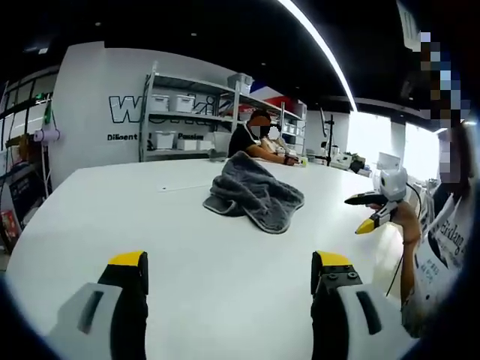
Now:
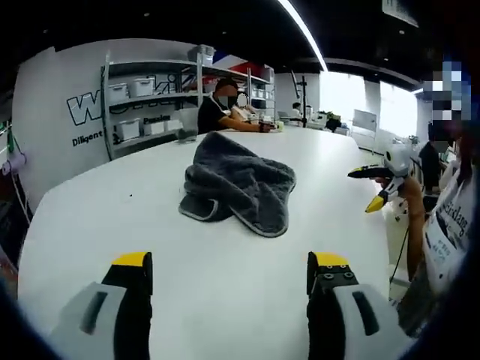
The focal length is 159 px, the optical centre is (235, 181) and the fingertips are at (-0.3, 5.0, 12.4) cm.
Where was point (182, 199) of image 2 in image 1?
[207, 198]
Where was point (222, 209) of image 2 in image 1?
[237, 208]
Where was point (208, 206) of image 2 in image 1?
[227, 205]
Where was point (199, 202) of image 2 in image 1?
[220, 201]
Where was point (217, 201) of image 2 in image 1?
[234, 201]
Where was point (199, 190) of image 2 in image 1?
[222, 193]
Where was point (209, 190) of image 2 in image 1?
[230, 193]
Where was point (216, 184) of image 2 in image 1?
[236, 189]
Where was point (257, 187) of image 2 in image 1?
[269, 199]
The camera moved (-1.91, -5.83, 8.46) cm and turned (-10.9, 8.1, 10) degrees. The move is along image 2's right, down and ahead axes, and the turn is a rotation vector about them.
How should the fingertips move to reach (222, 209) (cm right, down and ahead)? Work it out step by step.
Match in image 1: (237, 208)
Lens distortion: small
Without the rotation = (237, 208) rotated by (10.9, -8.1, -10) degrees = (217, 179)
Disparity in y = 179 - 209 = -30 px
Pixels from centre = 179 - 181 = -2 px
Depth = (focal length · move down - pixels from centre · move ahead) / disparity = (159 · (-5.83) - (-2) · 8.46) / (-30) = (-926.97 - (-16.92)) / (-30) = -910.05 / (-30) = 30.3 cm
Right of the camera ≈ -2.7 cm
Down from the camera ≈ 5.3 cm
From the fingertips = (right, down, depth) - fingertips = (-2.7, 5.3, 30.3) - (-0.3, 5.0, 12.4) = (-2.4, 0.3, 17.9) cm
Between the fingers? no
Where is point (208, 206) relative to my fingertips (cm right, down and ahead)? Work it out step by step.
Match in image 1: (227, 205)
Lens distortion: small
Without the rotation = (227, 205) rotated by (10.9, -8.1, -10) degrees = (206, 178)
Disparity in y = 178 - 206 = -28 px
Pixels from centre = 178 - 181 = -3 px
Depth = (focal length · move down - pixels from centre · move ahead) / disparity = (159 · (-5.83) - (-3) · 8.46) / (-28) = (-926.97 - (-25.38)) / (-28) = -901.59 / (-28) = 32.2 cm
Right of the camera ≈ -5.6 cm
Down from the camera ≈ 5.2 cm
From the fingertips = (right, down, depth) - fingertips = (-5.6, 5.2, 32.2) - (-0.3, 5.0, 12.4) = (-5.3, 0.2, 19.8) cm
Between the fingers? no
